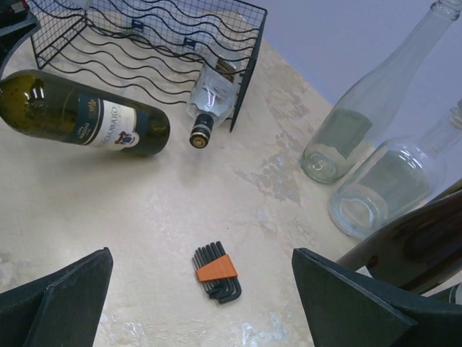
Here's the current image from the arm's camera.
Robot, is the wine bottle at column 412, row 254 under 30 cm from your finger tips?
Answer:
Yep
